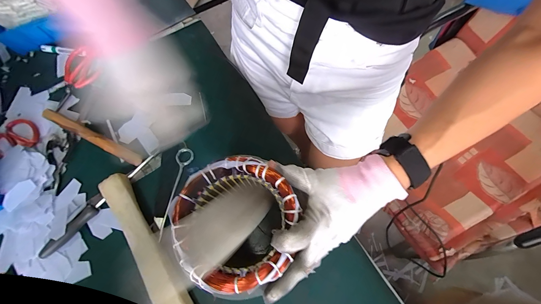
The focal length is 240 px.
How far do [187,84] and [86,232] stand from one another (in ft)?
1.197

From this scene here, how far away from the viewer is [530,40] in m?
0.221

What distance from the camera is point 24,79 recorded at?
20.65 inches

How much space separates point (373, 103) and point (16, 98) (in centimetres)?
71.5

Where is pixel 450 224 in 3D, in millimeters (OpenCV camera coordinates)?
(412, 166, 555)

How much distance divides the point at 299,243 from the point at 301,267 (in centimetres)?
3.7

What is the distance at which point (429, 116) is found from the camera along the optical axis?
0.845 ft

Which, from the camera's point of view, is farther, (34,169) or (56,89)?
(56,89)

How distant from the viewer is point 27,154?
0.451m

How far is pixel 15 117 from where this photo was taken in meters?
0.486

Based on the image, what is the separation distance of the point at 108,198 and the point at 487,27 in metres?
0.964

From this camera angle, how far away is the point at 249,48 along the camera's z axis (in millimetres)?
446

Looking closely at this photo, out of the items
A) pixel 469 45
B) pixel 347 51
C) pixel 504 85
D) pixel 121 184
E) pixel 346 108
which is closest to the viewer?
pixel 504 85

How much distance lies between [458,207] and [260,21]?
602mm

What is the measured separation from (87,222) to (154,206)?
11.2 cm

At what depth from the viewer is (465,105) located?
23.5 centimetres

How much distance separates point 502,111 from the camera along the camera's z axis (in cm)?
23.0

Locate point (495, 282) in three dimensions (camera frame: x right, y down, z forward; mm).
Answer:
(876, 508, 940)

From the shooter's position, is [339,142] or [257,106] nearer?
[339,142]

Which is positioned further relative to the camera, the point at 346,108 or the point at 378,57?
the point at 346,108

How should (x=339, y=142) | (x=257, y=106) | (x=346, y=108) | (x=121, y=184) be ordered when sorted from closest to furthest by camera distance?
(x=121, y=184) < (x=346, y=108) < (x=339, y=142) < (x=257, y=106)

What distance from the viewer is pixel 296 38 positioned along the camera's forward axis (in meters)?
0.322

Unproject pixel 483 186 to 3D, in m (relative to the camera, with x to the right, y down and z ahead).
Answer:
(0.512, 0.082, 0.582)
